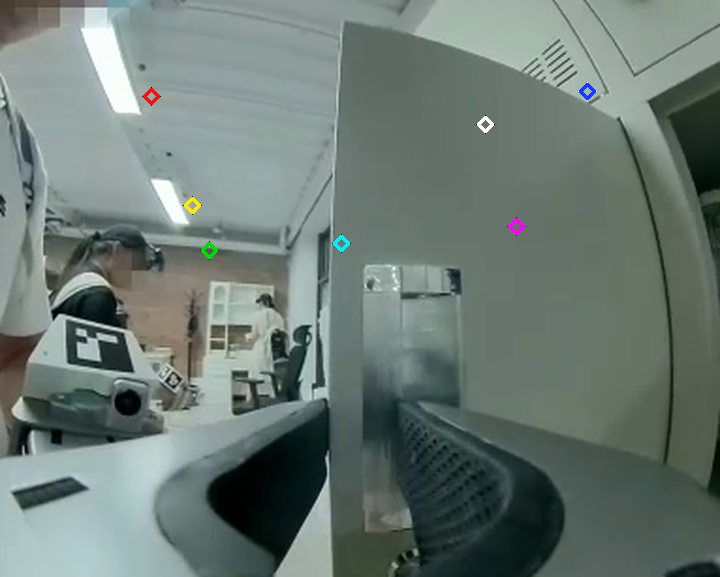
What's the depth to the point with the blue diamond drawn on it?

The point with the blue diamond drawn on it sits about 20.0 centimetres away.

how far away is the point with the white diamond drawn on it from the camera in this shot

About 12.8 centimetres from the camera.

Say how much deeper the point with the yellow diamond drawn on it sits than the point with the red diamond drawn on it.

Looks like 188.0 centimetres.

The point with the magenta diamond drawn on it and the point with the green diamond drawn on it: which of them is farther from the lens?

the point with the green diamond drawn on it

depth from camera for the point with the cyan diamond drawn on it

The depth is 11.4 centimetres.

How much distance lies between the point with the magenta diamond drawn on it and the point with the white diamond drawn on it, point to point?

It comes to 5.6 centimetres.

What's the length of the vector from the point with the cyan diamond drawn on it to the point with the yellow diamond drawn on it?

Around 424.8 centimetres, point to point.

